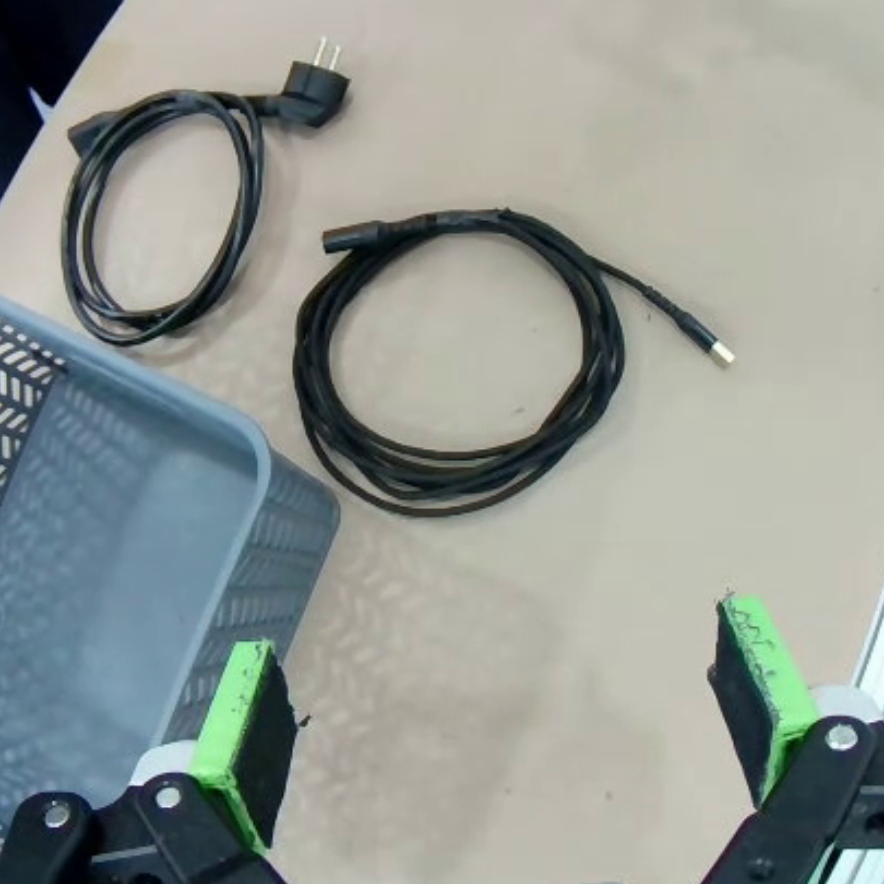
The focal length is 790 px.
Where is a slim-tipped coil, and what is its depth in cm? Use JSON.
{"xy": [304, 361], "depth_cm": 40.2}
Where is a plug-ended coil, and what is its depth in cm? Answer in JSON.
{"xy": [70, 232], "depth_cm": 43.2}
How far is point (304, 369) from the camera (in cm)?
40.0
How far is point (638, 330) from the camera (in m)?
0.404
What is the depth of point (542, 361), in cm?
40.4
